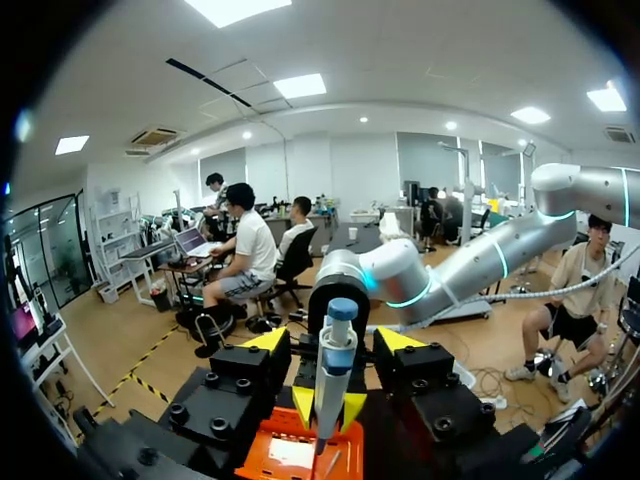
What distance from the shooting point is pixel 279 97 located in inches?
95.08

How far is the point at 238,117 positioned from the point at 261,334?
3.347 metres

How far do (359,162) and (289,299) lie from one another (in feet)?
11.661

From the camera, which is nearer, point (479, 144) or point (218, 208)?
point (218, 208)

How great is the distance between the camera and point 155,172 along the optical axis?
355.4 cm

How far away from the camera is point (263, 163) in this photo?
474.4 cm

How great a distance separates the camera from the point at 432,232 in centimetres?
367.2

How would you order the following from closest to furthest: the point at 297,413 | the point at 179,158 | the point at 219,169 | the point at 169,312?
the point at 297,413 → the point at 169,312 → the point at 179,158 → the point at 219,169

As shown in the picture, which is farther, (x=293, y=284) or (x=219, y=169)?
(x=219, y=169)

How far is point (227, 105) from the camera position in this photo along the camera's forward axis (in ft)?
7.493

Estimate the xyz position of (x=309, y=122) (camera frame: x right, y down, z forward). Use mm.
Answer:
(-378, -2405, 3484)

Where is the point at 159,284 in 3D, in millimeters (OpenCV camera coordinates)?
(-2148, 439, 2024)

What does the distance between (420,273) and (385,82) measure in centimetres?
288.3

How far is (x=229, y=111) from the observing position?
2.522 m

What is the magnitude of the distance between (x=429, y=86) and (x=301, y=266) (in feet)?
9.512

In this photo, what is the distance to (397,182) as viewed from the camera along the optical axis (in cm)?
464.4

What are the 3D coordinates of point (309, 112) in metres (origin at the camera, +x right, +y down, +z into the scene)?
(-0.327, -2.246, 2.940)

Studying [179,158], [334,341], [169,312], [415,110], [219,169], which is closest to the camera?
[334,341]

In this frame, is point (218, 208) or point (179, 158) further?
point (179, 158)

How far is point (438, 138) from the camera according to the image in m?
4.231

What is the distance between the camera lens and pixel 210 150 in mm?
4157

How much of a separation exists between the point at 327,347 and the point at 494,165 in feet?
20.719

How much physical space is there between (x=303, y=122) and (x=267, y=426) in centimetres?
420.4
